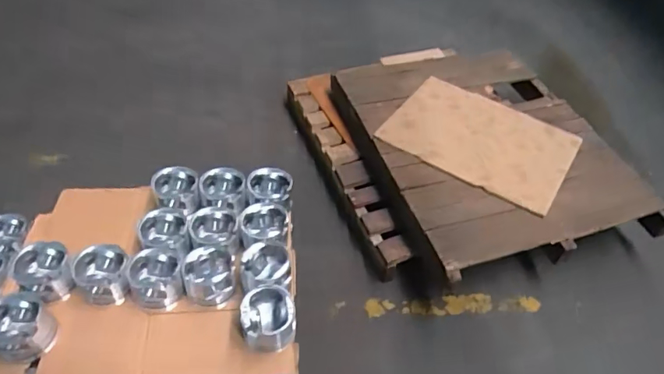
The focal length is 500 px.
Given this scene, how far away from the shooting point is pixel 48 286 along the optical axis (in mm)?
1059

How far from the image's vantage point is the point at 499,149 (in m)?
1.734

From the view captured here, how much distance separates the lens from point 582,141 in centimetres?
184.9

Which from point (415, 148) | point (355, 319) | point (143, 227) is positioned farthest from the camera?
point (415, 148)

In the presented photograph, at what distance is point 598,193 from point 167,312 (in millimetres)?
1420

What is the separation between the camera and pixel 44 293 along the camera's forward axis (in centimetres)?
105.9

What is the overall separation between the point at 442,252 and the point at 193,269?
2.448ft

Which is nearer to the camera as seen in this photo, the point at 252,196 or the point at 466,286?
the point at 252,196

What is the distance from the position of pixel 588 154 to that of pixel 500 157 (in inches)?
15.48

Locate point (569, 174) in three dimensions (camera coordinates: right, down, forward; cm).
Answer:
(83.3, -4.2, 174.4)

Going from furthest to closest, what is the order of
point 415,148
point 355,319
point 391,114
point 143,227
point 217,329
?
1. point 391,114
2. point 415,148
3. point 355,319
4. point 143,227
5. point 217,329

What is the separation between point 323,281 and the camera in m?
1.636

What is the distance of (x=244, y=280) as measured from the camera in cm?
109.7

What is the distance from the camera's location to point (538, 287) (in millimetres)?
1634

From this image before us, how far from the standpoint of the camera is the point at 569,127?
1937 mm

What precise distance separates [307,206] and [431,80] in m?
0.715

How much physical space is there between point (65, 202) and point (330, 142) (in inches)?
37.82

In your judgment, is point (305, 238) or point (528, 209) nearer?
point (528, 209)

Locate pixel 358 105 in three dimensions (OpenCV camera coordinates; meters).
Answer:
(0.104, -0.323, 1.973)

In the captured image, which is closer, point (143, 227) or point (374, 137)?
point (143, 227)

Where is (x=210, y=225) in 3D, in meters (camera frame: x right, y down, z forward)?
(-0.295, 0.093, 1.203)

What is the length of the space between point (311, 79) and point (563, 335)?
1377 mm

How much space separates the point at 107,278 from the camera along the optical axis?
41.72 inches
